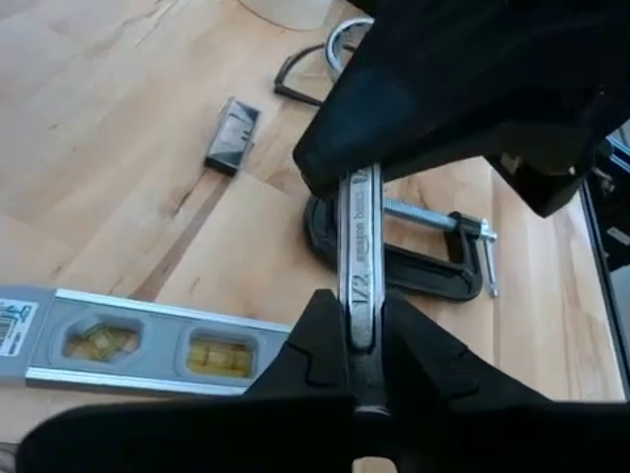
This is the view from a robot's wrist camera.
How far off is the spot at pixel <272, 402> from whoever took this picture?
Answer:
Approx. 4 centimeters.
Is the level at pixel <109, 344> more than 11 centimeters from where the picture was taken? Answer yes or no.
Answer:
Yes.
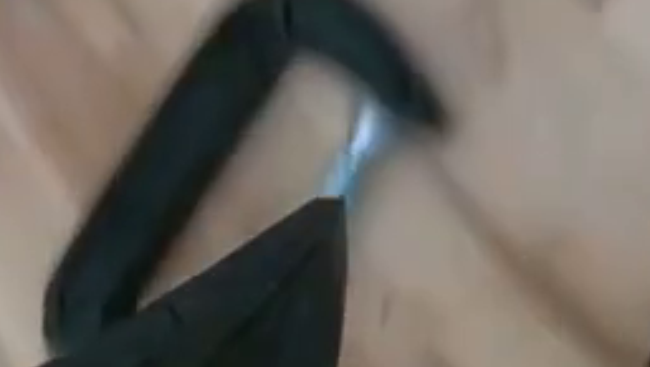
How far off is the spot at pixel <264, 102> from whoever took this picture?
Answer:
Approx. 27 centimeters.
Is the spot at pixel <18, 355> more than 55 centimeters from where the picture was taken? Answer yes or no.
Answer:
No.
